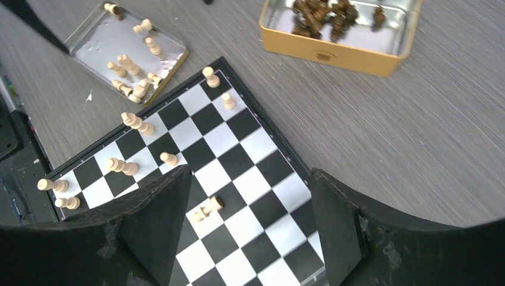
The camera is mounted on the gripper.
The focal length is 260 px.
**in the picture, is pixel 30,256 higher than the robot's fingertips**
No.

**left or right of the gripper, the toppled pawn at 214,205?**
Should be left.

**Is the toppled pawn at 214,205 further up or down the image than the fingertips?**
The toppled pawn at 214,205 is further down in the image.

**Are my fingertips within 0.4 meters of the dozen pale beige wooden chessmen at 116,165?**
Yes

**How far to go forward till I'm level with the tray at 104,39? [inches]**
12.8 inches or so.

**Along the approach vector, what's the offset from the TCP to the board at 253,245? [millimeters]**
Roughly 18 millimeters.

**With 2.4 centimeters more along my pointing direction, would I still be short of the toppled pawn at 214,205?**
Yes

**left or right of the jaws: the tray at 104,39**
The tray at 104,39? left.

